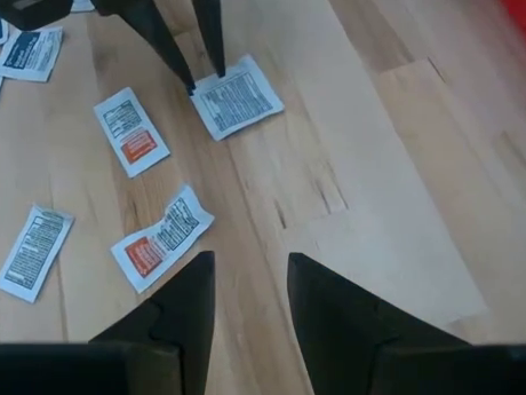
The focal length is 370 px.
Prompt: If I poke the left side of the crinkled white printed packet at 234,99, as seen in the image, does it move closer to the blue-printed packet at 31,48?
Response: no

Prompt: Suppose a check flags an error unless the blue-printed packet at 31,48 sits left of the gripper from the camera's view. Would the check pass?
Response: yes

